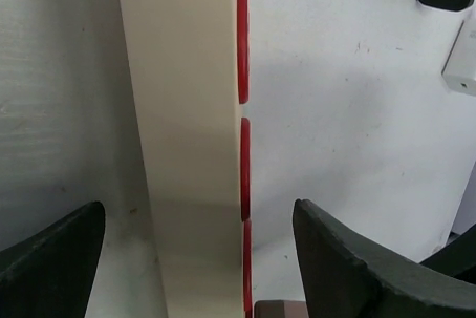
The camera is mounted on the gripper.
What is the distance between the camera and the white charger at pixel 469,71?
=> 35.5 centimetres
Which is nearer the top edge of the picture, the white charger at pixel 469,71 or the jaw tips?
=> the white charger at pixel 469,71
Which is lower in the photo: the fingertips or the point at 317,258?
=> the point at 317,258
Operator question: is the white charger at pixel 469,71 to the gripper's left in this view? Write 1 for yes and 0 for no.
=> 0
